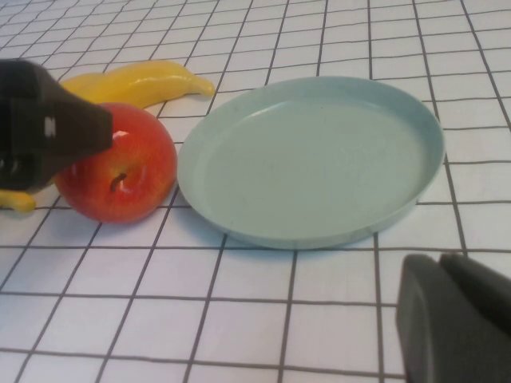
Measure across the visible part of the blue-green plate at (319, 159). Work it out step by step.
True size ≈ 18.7 cm
Edges: (178, 172), (444, 154)
Size in pixels = √((444 - 178)² + (172 - 154)²) = 267 px
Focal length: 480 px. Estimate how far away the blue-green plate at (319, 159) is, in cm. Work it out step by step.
Distance from the camera = focal length × true size / size in pixels = 480 × 18.7 / 267 = 33.6 cm
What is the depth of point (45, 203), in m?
0.39
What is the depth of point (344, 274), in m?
0.29
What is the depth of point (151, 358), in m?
0.27
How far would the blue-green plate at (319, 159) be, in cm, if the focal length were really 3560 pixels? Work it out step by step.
Distance from the camera = focal length × true size / size in pixels = 3560 × 18.7 / 267 = 249.3 cm
